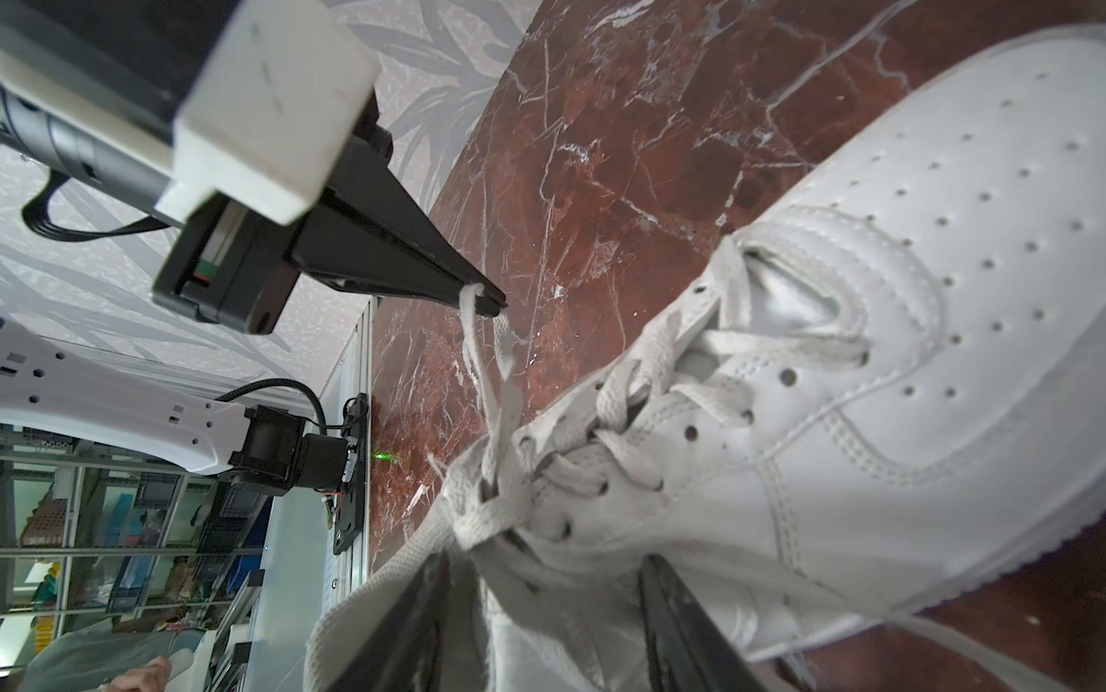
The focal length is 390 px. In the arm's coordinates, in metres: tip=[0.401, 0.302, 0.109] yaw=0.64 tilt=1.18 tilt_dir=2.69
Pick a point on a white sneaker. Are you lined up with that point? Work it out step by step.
White sneaker: pixel (839, 436)
Spot straight below the gripper: (534, 571)
Gap right in the image ≈ 0.061 m
Gap up in the image ≈ 0.025 m
Image right, in the arm's axes = (cos(yaw), sin(yaw)) = (cos(0.64), sin(0.64)) = (0.802, 0.597)
Image up, in the arm's axes = (-sin(yaw), cos(yaw)) = (-0.597, 0.802)
Move = gap right × image right + gap up × image up = 0.061 × (0.802, 0.597) + 0.025 × (-0.597, 0.802) = (0.034, 0.056) m
Target = tip + move = (0.401, 0.302) + (0.034, 0.056) = (0.435, 0.358) m
Distance to move = √(0.034² + 0.056²) = 0.066 m
Lined up (within 0.02 m)? 0.066 ≥ 0.02, so no
